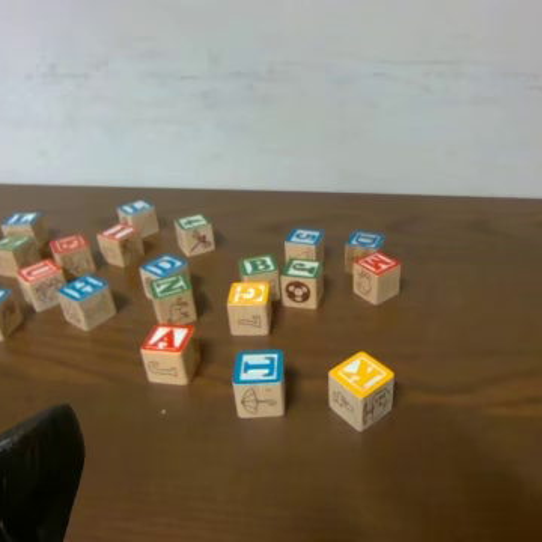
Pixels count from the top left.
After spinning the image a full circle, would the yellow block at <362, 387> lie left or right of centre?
right
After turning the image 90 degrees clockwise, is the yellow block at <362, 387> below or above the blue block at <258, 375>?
below
